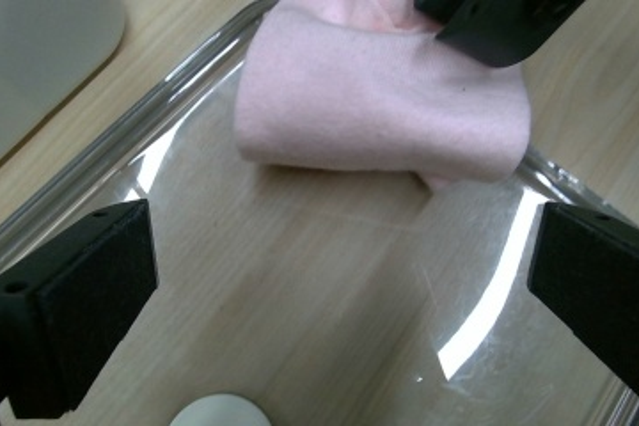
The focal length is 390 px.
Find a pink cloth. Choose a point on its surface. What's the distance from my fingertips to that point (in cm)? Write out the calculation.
Where the fingertips would meet: pixel (350, 220), depth ≈ 11.2 cm
Pink cloth: pixel (364, 98), depth ≈ 10.8 cm
Ahead = object depth − fingertip depth = 10.8 − 11.2 = -0.4 cm
Right of the fingertips ≈ 0.4 cm
Down from the fingertips ≈ -3.4 cm
Total distance = √(ahead² + right² + down²) = √((-0.4)² + 0.4² + (-3.4)²) = 3.4 cm
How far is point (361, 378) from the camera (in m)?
0.13
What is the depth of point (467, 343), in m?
0.13
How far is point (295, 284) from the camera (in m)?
0.13
